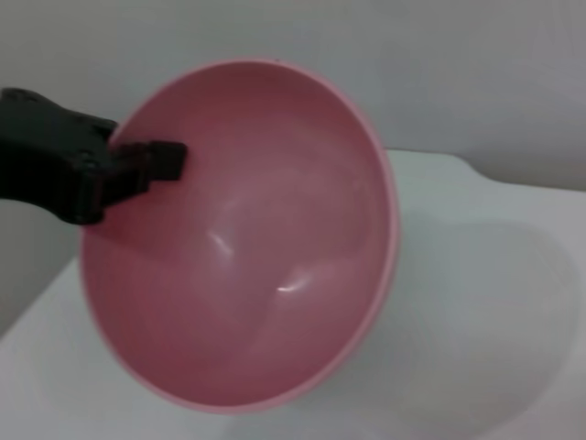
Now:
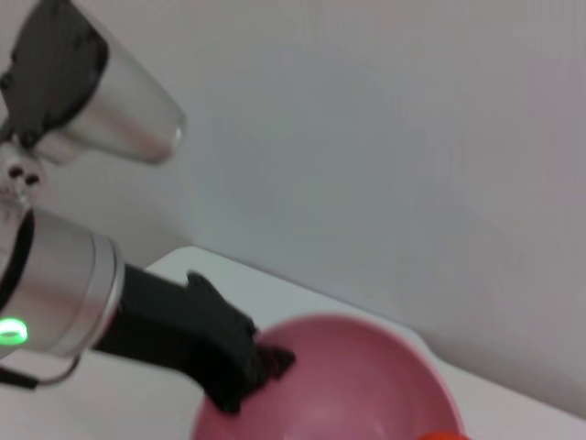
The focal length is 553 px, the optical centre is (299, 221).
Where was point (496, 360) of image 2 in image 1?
[568, 158]
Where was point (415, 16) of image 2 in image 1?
out of view
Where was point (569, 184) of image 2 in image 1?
out of view
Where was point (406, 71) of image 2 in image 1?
out of view
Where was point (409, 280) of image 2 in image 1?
[432, 87]
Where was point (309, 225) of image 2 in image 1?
[296, 60]
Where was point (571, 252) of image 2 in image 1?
out of view
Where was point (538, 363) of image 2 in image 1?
out of view
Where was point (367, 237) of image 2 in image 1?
[365, 49]
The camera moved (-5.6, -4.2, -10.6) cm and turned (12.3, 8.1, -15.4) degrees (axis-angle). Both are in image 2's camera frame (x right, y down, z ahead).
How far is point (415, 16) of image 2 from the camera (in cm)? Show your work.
Match in image 1: out of view, so can't triangulate
Depth: about 38.3 cm
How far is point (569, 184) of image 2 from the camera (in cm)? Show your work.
Match in image 1: out of view, so can't triangulate
Depth: about 37.3 cm
